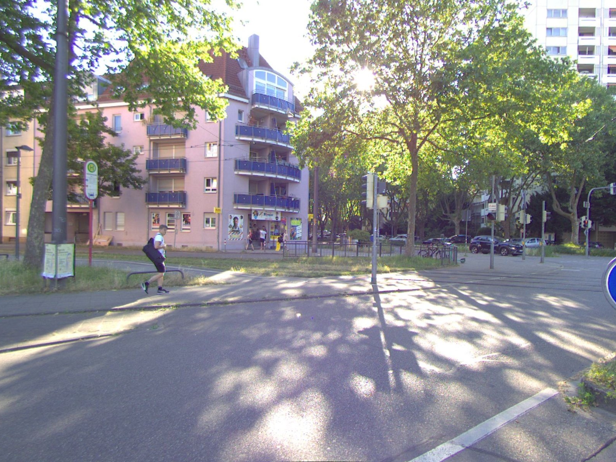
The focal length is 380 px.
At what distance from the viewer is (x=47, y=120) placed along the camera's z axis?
494 inches

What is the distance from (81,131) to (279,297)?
2970 centimetres

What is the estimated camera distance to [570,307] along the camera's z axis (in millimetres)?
8169

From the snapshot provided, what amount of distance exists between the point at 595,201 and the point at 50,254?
199 ft

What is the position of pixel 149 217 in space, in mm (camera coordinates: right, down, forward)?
(-13499, -1078, 33036)

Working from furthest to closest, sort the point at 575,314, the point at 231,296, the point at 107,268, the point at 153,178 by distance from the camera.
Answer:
the point at 153,178
the point at 107,268
the point at 231,296
the point at 575,314

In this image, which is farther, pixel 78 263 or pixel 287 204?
pixel 287 204

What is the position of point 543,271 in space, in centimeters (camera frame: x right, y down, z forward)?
(1021, 169, 1601)

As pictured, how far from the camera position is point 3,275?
10.5m

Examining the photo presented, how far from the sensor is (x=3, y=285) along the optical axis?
998 centimetres

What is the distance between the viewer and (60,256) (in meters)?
10.4

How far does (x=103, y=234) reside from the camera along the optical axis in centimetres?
3425

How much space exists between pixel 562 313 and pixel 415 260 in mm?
11663

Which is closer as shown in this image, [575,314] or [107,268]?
[575,314]

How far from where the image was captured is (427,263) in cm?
1829

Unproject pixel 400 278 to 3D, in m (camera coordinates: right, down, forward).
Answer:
(3.17, 1.56, 12.78)

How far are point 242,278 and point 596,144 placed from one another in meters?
43.9

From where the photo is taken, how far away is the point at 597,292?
3843 millimetres

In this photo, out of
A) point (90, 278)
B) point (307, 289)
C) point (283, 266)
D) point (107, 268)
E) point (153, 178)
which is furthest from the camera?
point (153, 178)

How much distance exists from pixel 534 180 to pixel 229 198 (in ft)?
135

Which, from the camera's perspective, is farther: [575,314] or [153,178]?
[153,178]

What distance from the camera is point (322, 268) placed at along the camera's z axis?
1511 cm

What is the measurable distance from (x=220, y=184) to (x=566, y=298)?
26.0m
